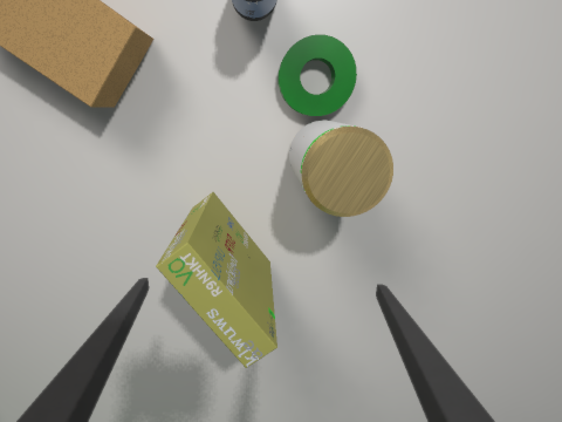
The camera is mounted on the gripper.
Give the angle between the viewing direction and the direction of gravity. 15°
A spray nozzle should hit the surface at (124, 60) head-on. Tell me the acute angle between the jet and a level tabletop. 1°
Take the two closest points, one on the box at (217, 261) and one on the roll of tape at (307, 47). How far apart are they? 11.5 cm
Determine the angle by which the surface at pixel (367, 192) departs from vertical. 90°
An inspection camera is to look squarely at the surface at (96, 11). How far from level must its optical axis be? 90°
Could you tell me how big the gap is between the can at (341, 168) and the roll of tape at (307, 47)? 0.5 cm
